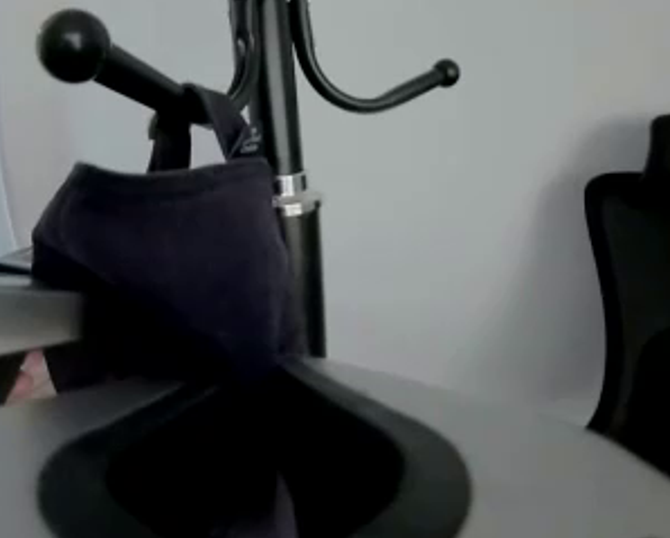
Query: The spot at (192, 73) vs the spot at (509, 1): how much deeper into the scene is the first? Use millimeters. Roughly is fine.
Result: 280
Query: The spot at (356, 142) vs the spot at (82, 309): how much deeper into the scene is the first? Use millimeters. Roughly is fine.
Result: 666
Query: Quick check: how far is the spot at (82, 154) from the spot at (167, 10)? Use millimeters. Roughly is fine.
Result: 728
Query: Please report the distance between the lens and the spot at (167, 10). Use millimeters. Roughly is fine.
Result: 768
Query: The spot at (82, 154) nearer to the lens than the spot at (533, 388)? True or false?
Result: false
